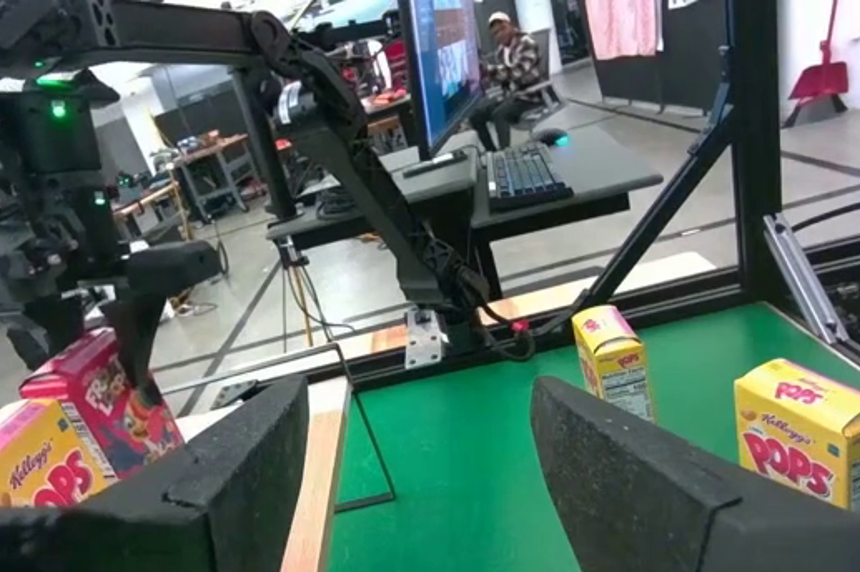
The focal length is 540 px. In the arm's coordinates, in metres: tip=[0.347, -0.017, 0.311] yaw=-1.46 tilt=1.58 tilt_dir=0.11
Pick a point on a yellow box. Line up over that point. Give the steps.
Yellow box: at (817, 429)
Spot straight below the gripper: below the picture
Gap right in the picture ≈ 0.207 m
Gap up in the picture ≈ 0.176 m
Picture right, in the arm's axes = (cos(yaw), sin(yaw)) = (cos(-1.46), sin(-1.46)) = (0.111, -0.994)
Picture up, in the arm's axes = (-sin(yaw), cos(yaw)) = (0.994, 0.111)
Move = gap right × picture right + gap up × picture up = 0.207 × (0.111, -0.994) + 0.176 × (0.994, 0.111) = (0.198, -0.186) m
Target = tip + move = (0.347, -0.017) + (0.198, -0.186) = (0.545, -0.203) m
Length of the move = √(0.198² + (-0.186)²) = 0.272 m
Lined up before the move (within 0.02 m)? 0.272 ≥ 0.02, so no
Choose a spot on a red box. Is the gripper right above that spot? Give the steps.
Red box: at (80, 379)
Spot straight below the gripper: below the picture
Gap right in the picture ≈ -0.232 m
Gap up in the picture ≈ 0.225 m
Picture right, in the arm's axes = (cos(yaw), sin(yaw)) = (cos(-1.46), sin(-1.46)) = (0.111, -0.994)
Picture up, in the arm's axes = (-sin(yaw), cos(yaw)) = (0.994, 0.111)
Move = gap right × picture right + gap up × picture up = -0.232 × (0.111, -0.994) + 0.225 × (0.994, 0.111) = (0.198, 0.256) m
Target = tip + move = (0.347, -0.017) + (0.198, 0.256) = (0.545, 0.239) m
Length of the move = √(0.198² + 0.256²) = 0.324 m
Lined up (within 0.02 m)? 0.324 ≥ 0.02, so no
